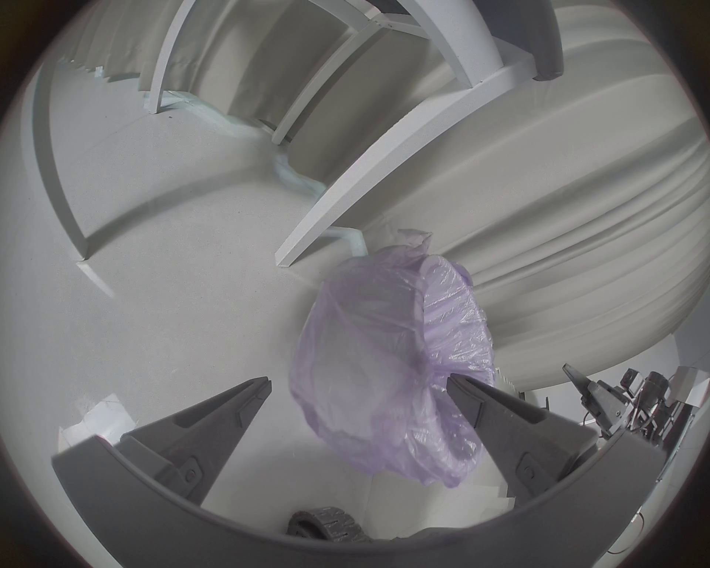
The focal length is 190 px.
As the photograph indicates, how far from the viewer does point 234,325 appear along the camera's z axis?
0.249m

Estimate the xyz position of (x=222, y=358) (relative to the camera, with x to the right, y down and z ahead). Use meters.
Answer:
(-0.180, 0.100, 0.221)

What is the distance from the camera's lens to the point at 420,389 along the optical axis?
0.103 m

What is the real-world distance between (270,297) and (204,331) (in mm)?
115

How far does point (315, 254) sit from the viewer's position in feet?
1.328

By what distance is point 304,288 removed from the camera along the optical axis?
0.355 metres

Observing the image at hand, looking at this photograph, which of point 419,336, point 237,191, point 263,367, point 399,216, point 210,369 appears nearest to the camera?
point 419,336

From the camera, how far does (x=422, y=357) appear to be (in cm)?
10.8

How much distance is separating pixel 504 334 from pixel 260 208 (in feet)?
3.329

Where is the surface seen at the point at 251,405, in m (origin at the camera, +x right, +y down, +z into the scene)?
(-0.047, 0.056, 0.074)

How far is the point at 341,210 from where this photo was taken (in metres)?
0.228

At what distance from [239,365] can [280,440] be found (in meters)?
0.130

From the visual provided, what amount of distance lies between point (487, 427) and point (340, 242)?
1.513 ft

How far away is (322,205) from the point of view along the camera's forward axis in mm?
227

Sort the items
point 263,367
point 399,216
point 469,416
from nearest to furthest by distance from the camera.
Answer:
point 469,416
point 263,367
point 399,216

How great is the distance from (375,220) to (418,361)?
0.417m

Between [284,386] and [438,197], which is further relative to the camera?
[438,197]

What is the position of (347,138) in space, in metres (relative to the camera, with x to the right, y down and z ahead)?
(-0.012, -0.319, 0.353)

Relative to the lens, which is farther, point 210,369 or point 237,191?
point 237,191

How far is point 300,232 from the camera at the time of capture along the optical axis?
0.870 feet

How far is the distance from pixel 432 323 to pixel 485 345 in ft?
0.301

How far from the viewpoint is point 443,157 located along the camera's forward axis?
30.1 cm

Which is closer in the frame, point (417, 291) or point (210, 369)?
point (417, 291)
